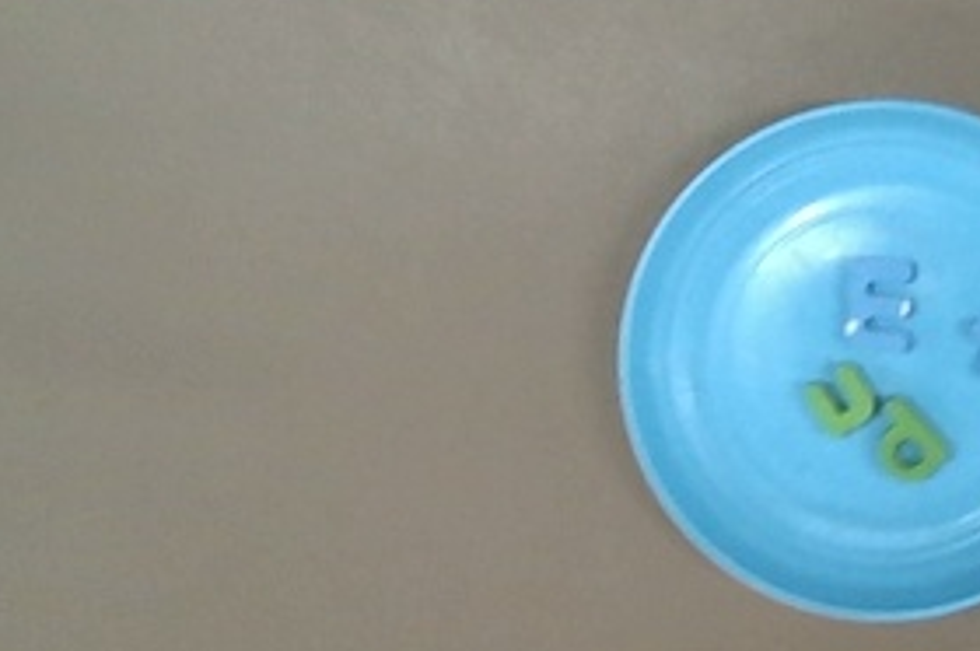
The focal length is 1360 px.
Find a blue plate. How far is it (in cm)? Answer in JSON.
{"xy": [883, 369], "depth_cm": 53.6}
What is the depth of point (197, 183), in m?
0.58
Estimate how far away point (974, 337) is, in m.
0.52
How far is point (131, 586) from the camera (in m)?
0.62
